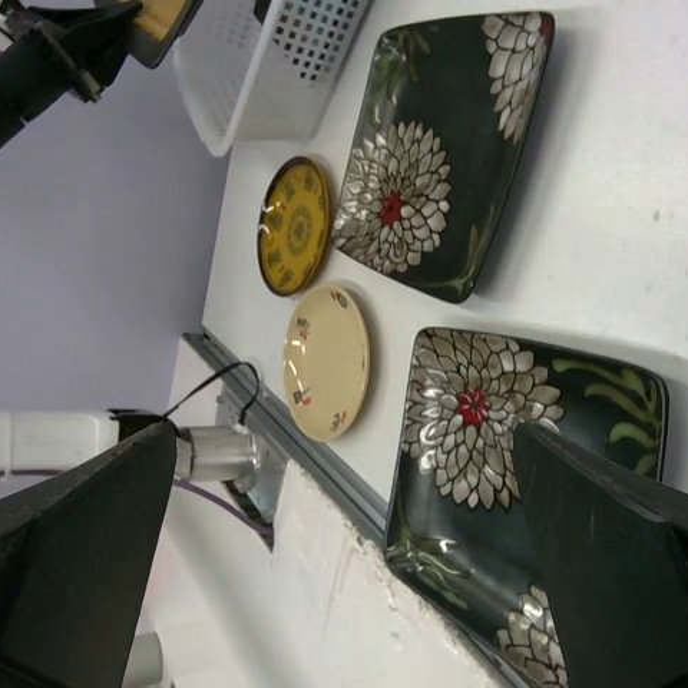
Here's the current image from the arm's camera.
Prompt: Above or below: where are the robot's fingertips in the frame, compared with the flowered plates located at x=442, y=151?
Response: below

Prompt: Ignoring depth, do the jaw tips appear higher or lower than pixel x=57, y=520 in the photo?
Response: higher

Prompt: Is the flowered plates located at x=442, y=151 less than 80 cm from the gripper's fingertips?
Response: yes

